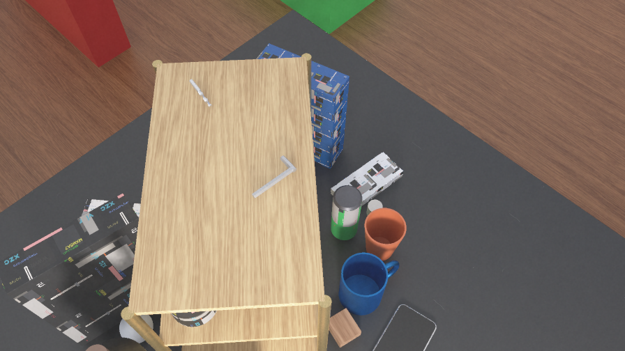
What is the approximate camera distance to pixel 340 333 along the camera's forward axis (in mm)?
949

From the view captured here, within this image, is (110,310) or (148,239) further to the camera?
(110,310)

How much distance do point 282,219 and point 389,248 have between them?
310 mm

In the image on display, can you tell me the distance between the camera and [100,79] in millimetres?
2410

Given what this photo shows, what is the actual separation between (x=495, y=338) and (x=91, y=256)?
698 millimetres

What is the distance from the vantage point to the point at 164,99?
0.84 m

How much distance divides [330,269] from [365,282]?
0.07m

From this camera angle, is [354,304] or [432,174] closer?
[354,304]

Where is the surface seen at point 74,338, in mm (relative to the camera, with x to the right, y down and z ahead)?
(-407, 280, 922)

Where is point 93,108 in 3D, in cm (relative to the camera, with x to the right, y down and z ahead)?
(-94.3, -28.7, 232.2)

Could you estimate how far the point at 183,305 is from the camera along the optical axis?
668 millimetres

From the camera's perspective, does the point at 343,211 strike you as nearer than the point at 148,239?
No

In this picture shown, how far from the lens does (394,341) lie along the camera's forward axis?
957 mm

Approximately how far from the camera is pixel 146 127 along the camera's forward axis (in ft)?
3.98

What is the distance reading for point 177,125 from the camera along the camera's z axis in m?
0.81

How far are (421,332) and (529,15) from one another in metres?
2.15

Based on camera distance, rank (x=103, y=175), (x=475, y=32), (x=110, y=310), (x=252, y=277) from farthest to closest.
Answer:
(x=475, y=32) > (x=103, y=175) > (x=110, y=310) > (x=252, y=277)

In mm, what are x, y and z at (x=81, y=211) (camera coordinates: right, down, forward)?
(-471, 73, 1100)

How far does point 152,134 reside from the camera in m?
0.80

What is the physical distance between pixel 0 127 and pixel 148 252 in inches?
76.21

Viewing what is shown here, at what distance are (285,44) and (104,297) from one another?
0.76m

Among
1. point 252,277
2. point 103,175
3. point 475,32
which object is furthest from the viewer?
point 475,32

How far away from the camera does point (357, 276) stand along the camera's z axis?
102.4 cm
